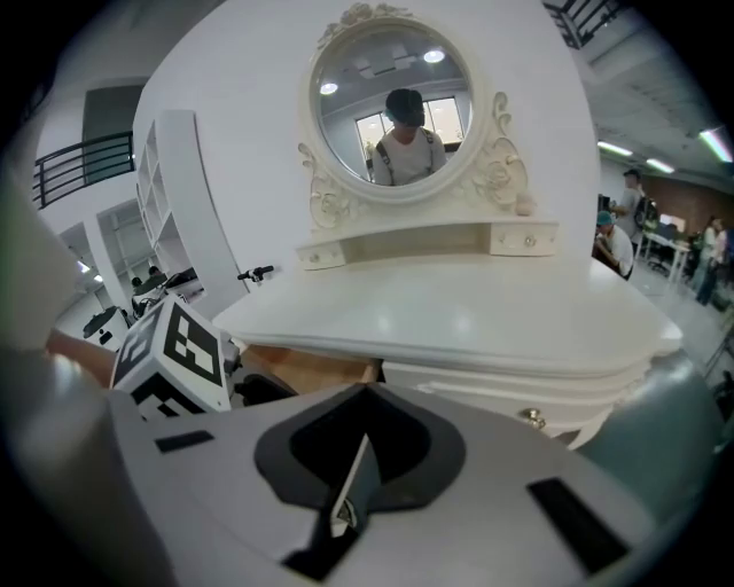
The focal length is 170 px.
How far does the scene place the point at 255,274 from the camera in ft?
2.501

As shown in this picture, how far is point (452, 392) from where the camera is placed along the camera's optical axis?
18.2 cm

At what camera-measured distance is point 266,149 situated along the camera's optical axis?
50.0 cm

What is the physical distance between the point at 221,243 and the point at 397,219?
3.306 feet

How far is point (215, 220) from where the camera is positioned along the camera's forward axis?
76.0 centimetres

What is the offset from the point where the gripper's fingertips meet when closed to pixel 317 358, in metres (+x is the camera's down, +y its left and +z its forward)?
(0.091, 0.116, 0.282)

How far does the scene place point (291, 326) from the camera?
0.903ft

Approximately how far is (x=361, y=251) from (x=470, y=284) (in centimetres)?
37.7

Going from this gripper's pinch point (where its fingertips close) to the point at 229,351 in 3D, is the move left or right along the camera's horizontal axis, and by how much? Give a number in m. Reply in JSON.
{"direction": "left", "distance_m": 0.121}

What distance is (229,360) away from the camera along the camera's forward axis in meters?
0.125

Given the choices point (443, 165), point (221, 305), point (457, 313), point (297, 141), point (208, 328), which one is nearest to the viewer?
point (208, 328)

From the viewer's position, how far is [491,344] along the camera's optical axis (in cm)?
15.3

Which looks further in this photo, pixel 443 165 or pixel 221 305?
pixel 221 305

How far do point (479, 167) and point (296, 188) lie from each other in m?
0.598

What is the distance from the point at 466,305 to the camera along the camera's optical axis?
0.726ft

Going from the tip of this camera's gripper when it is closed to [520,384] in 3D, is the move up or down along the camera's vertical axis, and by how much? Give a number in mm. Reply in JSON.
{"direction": "down", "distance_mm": 39}

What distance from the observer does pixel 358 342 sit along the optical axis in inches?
8.19

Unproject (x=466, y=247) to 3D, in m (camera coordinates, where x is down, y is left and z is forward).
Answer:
(-0.138, -0.266, 0.430)

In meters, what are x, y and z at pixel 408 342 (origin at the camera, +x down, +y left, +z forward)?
(0.050, -0.044, 0.188)

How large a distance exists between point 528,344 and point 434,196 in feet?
1.412

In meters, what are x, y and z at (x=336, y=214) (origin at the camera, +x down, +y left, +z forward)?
(-0.273, 0.108, 0.537)

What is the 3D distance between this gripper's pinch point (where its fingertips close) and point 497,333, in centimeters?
15.9

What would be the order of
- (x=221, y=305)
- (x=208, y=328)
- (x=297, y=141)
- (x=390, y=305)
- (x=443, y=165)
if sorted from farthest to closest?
1. (x=221, y=305)
2. (x=297, y=141)
3. (x=443, y=165)
4. (x=390, y=305)
5. (x=208, y=328)

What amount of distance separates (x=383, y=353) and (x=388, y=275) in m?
0.211

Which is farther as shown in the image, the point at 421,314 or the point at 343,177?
the point at 343,177

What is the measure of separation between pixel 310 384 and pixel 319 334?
16.4cm
